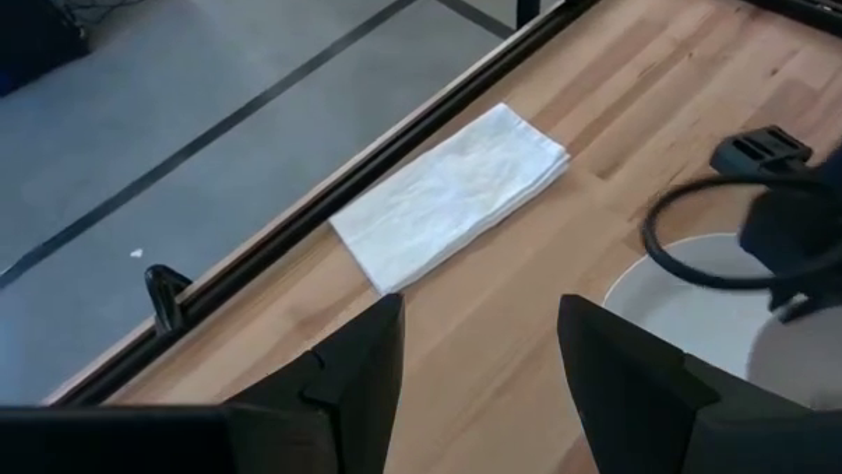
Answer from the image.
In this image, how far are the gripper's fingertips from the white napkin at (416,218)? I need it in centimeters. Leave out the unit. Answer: 35.9
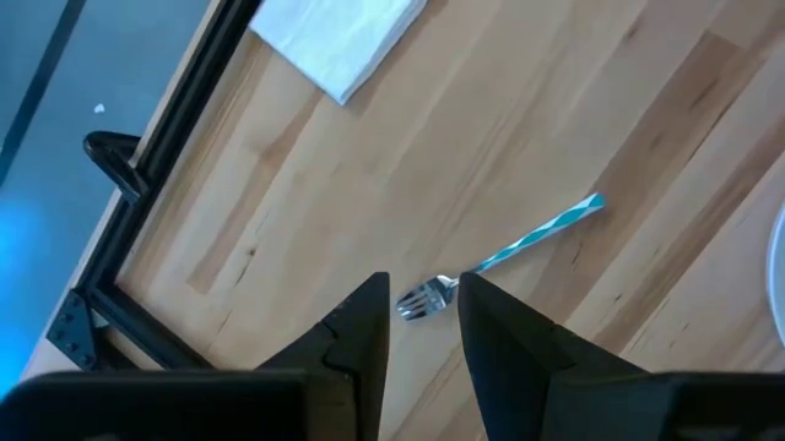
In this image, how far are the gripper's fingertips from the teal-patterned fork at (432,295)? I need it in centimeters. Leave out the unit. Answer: 21.6
